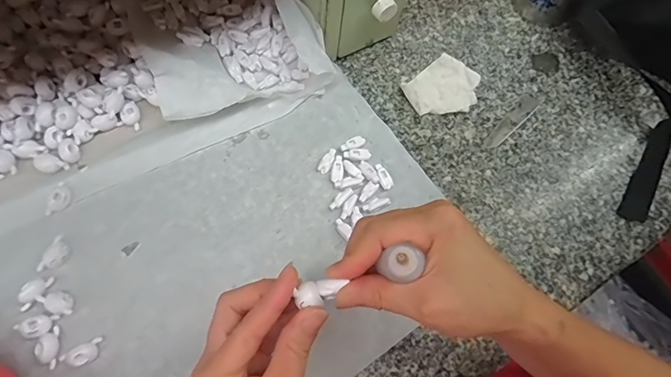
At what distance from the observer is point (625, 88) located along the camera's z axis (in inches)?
20.94

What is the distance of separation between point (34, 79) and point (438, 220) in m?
0.417

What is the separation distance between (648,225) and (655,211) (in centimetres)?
2.2

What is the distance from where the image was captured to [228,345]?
23.8 centimetres

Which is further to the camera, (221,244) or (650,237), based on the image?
(650,237)

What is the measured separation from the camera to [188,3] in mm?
473

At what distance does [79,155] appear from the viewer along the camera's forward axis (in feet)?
1.361

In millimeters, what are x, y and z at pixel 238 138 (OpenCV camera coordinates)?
(-106, -56, 460)

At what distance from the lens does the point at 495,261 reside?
0.790 feet

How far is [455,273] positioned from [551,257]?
26.5cm

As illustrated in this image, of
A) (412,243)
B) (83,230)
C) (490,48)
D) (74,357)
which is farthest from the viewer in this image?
(490,48)

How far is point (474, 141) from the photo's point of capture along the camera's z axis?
0.486m

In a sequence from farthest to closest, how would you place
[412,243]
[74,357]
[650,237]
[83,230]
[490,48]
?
[490,48]
[650,237]
[83,230]
[74,357]
[412,243]

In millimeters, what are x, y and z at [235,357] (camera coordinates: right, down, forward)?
(-55, 93, 235)

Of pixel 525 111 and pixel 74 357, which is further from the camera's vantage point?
pixel 525 111

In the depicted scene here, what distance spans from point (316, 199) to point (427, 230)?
217 mm

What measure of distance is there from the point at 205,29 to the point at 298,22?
10.7cm

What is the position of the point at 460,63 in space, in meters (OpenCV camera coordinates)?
(0.150, -0.152, 0.510)

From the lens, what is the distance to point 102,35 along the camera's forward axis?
0.456 metres

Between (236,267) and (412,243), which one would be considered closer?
(412,243)

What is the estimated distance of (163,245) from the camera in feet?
1.347

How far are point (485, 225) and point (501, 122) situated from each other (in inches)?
5.12

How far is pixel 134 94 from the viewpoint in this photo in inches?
17.16
